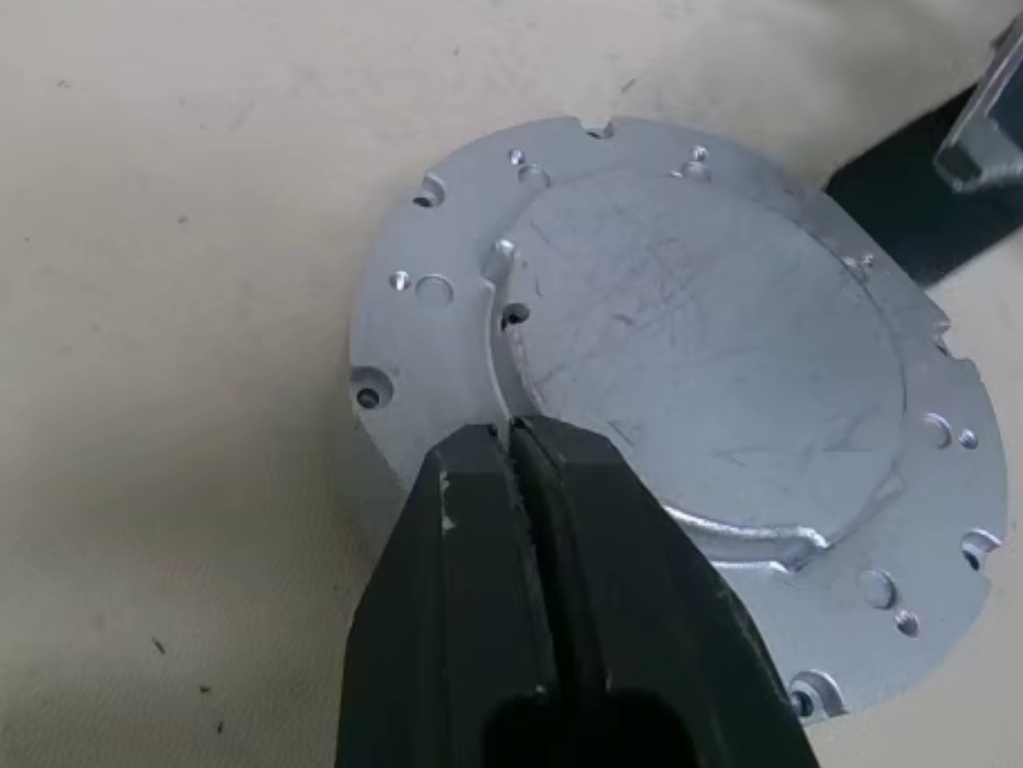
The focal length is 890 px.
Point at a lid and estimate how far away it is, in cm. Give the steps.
Pixel: (698, 346)
Endpoints: (369, 269), (1006, 524)
Size in pixels = sqrt((1006 - 369)**2 + (524 - 269)**2) = 686 px
True size ~ 9.3 cm
Distance from the camera = focal length * true size / size in pixels = 890 * 9.3 / 686 = 12.1 cm
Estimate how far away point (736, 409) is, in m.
0.12
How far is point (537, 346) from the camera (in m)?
0.12
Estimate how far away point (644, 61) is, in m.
0.20
